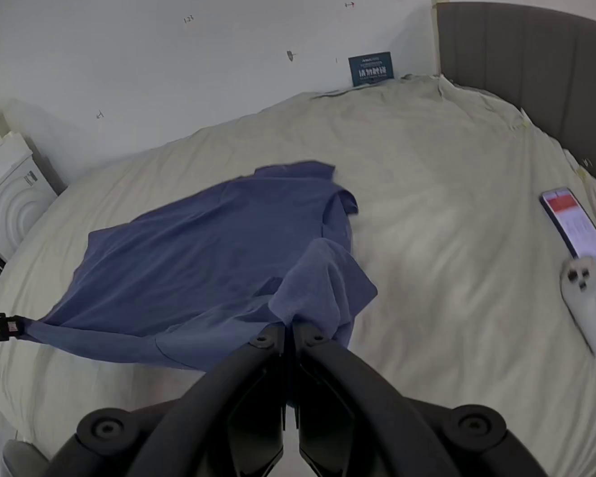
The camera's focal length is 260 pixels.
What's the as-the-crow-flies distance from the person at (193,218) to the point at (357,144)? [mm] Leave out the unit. No person in this image.
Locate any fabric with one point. (217,251)
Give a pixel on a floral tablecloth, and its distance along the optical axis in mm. Not found.
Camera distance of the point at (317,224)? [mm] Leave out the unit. 366
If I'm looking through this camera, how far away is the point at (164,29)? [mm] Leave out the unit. 687
